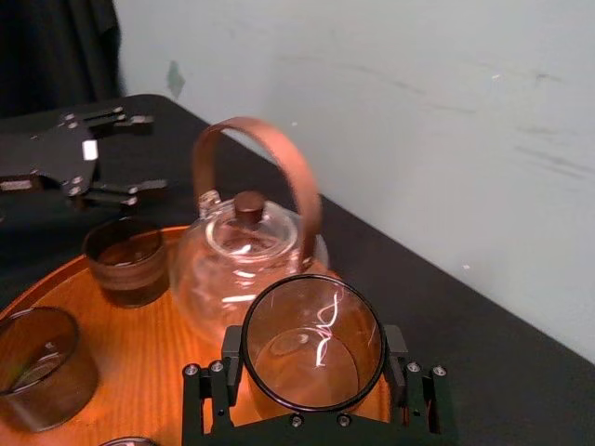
Can you tell how far pixel (381, 198) is from the camera? Use a full sentence.
In this image, the depth of pixel (381, 198) is roughly 46.7 cm.
Please identify which of pixel (268, 41) and pixel (567, 337) is nearest the camera. Use a full sentence.
Of pixel (268, 41) and pixel (567, 337), the camera is closer to pixel (567, 337).
Okay, pixel (332, 173) versus pixel (443, 361): which one's closer to the camera? Use a full sentence.
Of pixel (332, 173) and pixel (443, 361), the shallower in depth is pixel (443, 361).
distance camera pixel (19, 299)
Use a full sentence.
Pixel (19, 299) has a depth from the camera of 32.9 cm.
